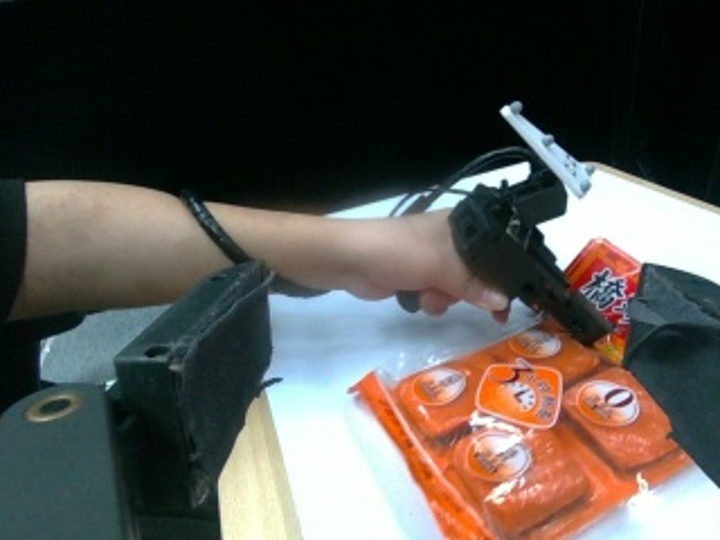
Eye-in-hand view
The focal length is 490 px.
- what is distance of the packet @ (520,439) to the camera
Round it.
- 0.28 m
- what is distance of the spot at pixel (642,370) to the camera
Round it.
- 0.09 m
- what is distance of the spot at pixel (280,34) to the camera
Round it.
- 1.13 m
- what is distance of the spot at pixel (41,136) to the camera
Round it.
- 1.08 m
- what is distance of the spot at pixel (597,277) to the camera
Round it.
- 0.38 m
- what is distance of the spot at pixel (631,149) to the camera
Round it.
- 1.50 m
